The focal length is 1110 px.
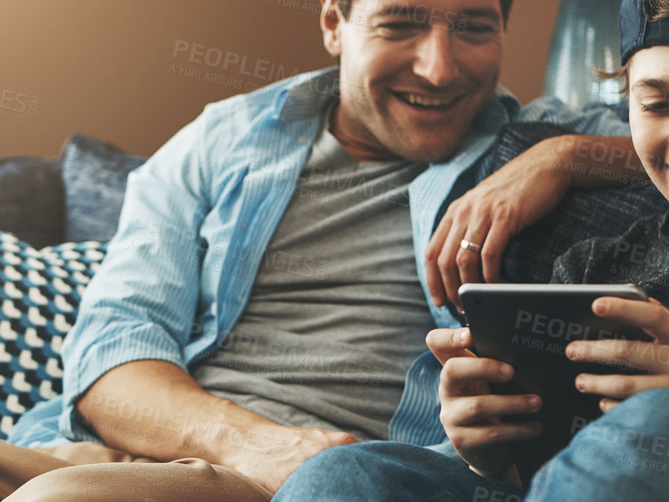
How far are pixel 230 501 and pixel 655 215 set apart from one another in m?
0.54

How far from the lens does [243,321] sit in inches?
55.1

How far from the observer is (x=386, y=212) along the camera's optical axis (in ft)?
4.78

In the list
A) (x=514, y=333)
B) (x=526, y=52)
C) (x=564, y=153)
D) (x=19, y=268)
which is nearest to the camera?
(x=514, y=333)

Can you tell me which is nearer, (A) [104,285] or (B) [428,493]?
(B) [428,493]

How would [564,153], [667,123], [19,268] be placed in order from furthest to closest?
1. [19,268]
2. [564,153]
3. [667,123]

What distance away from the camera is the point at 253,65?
275cm

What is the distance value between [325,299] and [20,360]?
0.44 meters

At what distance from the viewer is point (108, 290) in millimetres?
1411

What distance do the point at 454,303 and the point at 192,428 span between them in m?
0.33

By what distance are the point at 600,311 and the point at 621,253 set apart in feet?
1.19

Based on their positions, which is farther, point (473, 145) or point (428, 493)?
point (473, 145)

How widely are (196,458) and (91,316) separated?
0.97ft

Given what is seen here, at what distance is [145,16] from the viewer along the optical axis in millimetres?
2572

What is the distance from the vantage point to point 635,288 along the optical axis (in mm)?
875

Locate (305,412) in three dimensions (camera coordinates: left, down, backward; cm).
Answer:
(4, 19, -131)

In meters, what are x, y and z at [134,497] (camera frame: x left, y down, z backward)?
(0.18, 0.23, -1.01)

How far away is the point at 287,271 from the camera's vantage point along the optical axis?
1416mm

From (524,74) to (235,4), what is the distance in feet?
3.28

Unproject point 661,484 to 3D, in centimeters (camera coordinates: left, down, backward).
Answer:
(-22, 16, -77)

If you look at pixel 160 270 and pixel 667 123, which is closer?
pixel 667 123

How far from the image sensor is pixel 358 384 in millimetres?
1333

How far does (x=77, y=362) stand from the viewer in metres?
1.37
